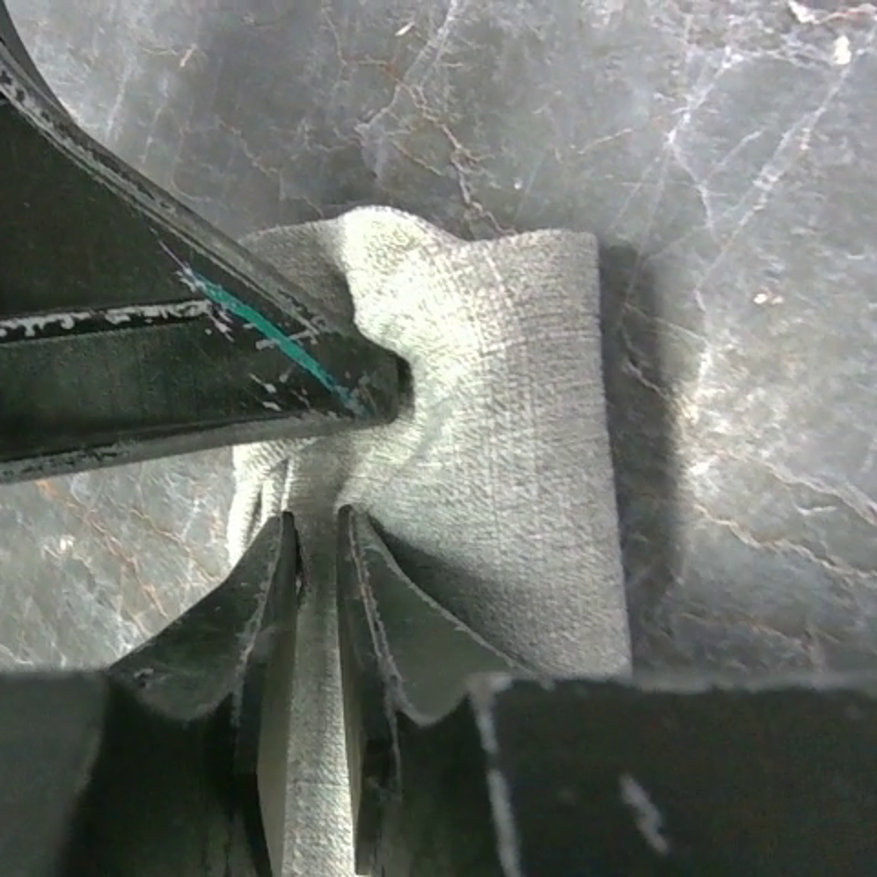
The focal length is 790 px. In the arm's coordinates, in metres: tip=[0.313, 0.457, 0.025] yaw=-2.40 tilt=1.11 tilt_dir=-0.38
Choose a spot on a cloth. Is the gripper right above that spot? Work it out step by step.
Cloth: pixel (481, 475)
Where the gripper would land: (367, 526)
Offset right in the picture ≈ 0.036 m
Offset up in the picture ≈ 0.010 m
Picture right, in the arm's axes = (cos(yaw), sin(yaw)) = (cos(-2.40), sin(-2.40)) = (-0.737, -0.675)
Picture up, in the arm's axes = (-sin(yaw), cos(yaw)) = (0.675, -0.737)
Move = offset right · picture right + offset up · picture up = 0.036 · (-0.737, -0.675) + 0.010 · (0.675, -0.737) = (-0.020, -0.032) m
Goal = tip + move = (0.313, 0.457) + (-0.020, -0.032) = (0.293, 0.425) m
Length of the move = √((-0.020)² + (-0.032)²) = 0.038 m
Lined up (within 0.02 m)? 0.038 ≥ 0.02, so no
